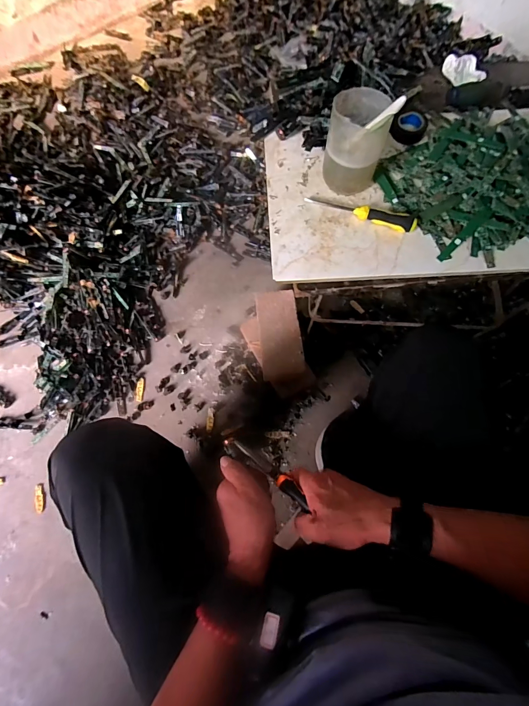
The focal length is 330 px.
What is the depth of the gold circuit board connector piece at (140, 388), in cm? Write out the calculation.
Endpoints: (142, 377), (137, 403)
Real span: about 6.9 cm
Span in pixels = sqrt((142 - 137)^2 + (403 - 377)^2) = 26 px
Depth = focal length * real span / span in pixels = 330 * 6.9 / 26 = 87.6 cm
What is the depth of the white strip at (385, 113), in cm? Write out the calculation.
Endpoints: (366, 130), (406, 96)
Real span: about 5.7 cm
Span in pixels = sqrt((406 - 366)^2 + (130 - 96)^2) = 52 px
Depth = focal length * real span / span in pixels = 330 * 5.7 / 52 = 36.2 cm
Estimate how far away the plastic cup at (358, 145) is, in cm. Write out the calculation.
Endpoints: (366, 87), (348, 195)
Real span: about 15.1 cm
Span in pixels = sqrt((366 - 348)^2 + (195 - 87)^2) = 109 px
Depth = focal length * real span / span in pixels = 330 * 15.1 / 109 = 45.7 cm
